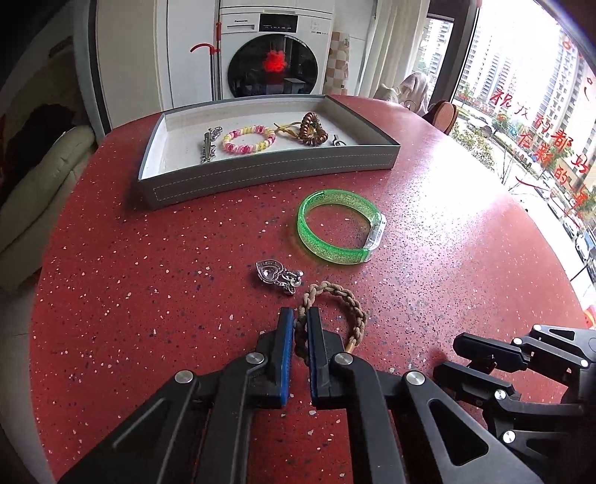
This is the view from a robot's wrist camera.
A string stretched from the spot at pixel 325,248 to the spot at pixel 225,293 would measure 3.1 inches.
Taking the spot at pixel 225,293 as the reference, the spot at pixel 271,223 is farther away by 1.6 inches.
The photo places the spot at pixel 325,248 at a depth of 6.6 inches.
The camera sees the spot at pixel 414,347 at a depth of 5.4 inches.
